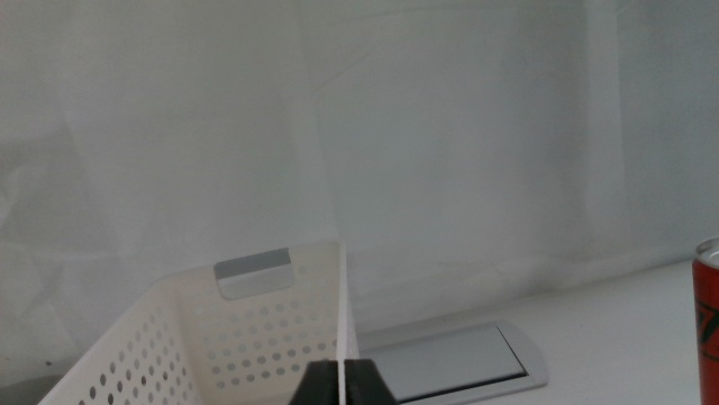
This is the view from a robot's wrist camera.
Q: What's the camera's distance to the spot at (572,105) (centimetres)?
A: 49.4
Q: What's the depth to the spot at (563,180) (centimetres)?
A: 51.8
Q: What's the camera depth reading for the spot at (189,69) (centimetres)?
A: 46.0
